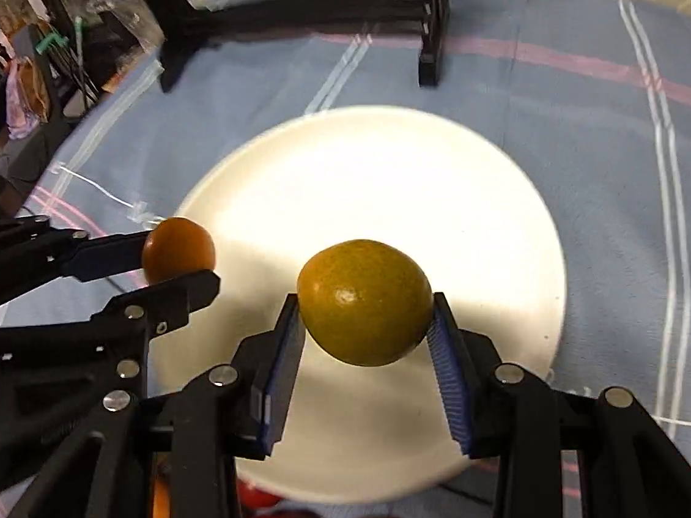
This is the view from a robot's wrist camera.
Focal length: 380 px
Does nudging the yellow fruit at [364, 296] on its left side, as the camera sees it, move it closer or farther, relative to the red fruit at [252, 498]?
Answer: Farther
Keeping the yellow fruit at [364, 296] visible while masking the red fruit at [252, 498], from which side of the image should a card slide in: left or right?
Answer: Left
Ranking the objects by how close they appear to the image's bottom edge, closest first, does the yellow fruit at [364, 296] rank above the red fruit at [252, 498]?
Answer: No
